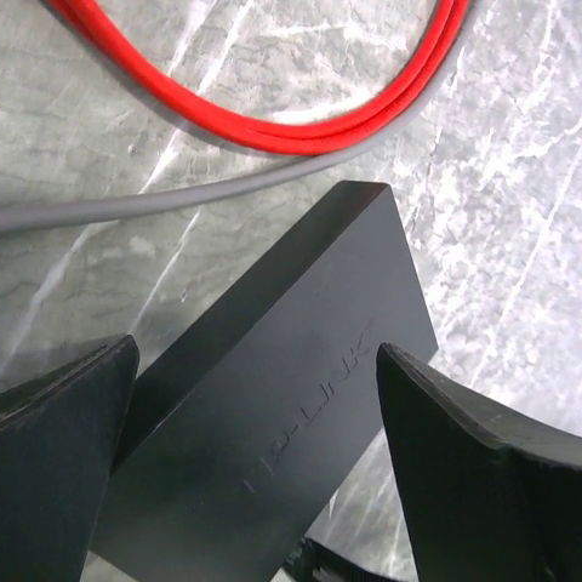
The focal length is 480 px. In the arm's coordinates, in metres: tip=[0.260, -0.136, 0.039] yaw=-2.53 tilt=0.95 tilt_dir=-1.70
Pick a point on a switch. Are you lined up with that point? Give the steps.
Switch: at (285, 401)
Going straight down, the gripper lands at: (245, 347)
Error right in the picture ~ 0.018 m
Error up in the picture ~ -0.025 m
Picture right, in the arm's axes = (cos(yaw), sin(yaw)) = (cos(-2.53), sin(-2.53)) = (-0.819, -0.574)
Picture up, in the arm's axes = (-sin(yaw), cos(yaw)) = (0.574, -0.819)
Move = error right * picture right + error up * picture up = 0.018 * (-0.819, -0.574) + (-0.025) * (0.574, -0.819) = (-0.029, 0.010) m
Target = tip + move = (0.260, -0.136) + (-0.029, 0.010) = (0.231, -0.126) m
Distance to move = sqrt((-0.029)**2 + 0.010**2) = 0.031 m
Lined up (within 0.02 m)? 0.031 >= 0.02, so no
